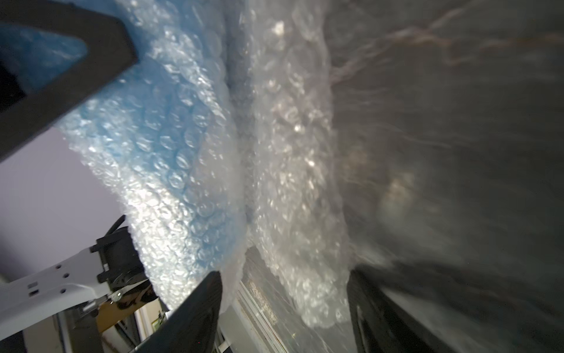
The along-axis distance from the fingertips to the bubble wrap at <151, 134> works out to 29 millimeters.
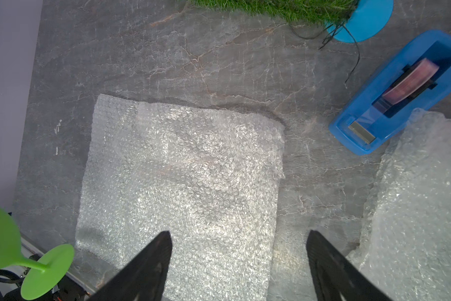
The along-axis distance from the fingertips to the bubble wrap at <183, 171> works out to 176 millimeters.
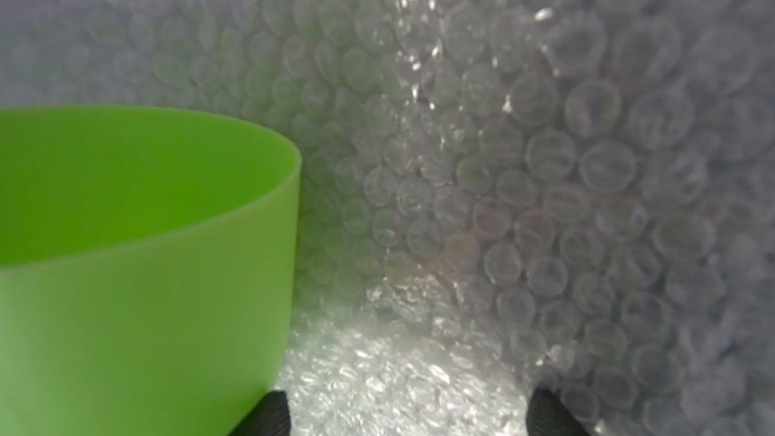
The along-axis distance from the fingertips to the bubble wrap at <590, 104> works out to 11 millimeters.
